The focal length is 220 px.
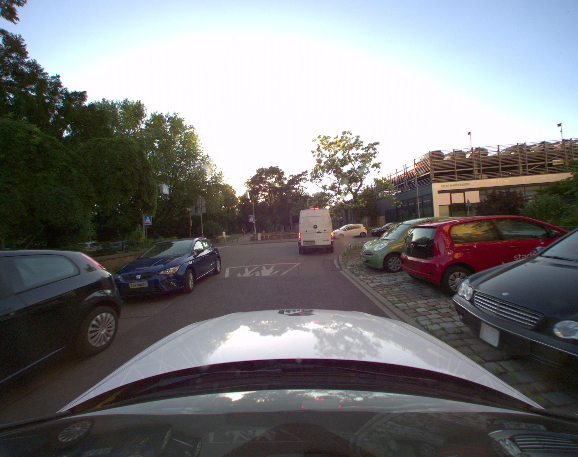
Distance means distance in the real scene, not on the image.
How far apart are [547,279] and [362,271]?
5253 mm

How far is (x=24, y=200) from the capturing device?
6407mm

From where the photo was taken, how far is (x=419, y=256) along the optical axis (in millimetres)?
4643

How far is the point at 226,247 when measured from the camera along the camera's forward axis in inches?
925

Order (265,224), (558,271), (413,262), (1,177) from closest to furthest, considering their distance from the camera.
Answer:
(558,271) < (413,262) < (1,177) < (265,224)

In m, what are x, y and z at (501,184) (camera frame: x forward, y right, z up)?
(26.36, 25.43, 5.17)

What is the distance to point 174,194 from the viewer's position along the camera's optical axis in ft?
112

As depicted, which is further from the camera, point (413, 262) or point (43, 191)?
point (43, 191)

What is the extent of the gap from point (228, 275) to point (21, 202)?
6303 millimetres

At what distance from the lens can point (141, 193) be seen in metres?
9.22

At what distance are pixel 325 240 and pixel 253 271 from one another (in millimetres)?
4850

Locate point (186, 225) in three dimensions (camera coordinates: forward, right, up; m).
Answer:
(31.18, -15.41, 0.20)

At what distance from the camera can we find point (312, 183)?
2767cm

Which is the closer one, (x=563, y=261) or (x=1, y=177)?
(x=563, y=261)

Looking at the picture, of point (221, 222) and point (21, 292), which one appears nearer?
point (21, 292)

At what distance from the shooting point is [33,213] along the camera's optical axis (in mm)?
6768

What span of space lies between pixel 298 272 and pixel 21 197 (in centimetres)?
867

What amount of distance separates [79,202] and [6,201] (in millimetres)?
1504

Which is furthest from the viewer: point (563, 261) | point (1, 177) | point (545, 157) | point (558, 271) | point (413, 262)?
point (545, 157)

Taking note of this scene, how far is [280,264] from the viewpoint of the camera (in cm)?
961

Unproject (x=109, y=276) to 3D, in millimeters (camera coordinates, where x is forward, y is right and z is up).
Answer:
(3145, -2674, -710)

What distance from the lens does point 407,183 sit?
3976cm

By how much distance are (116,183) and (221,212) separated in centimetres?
3363
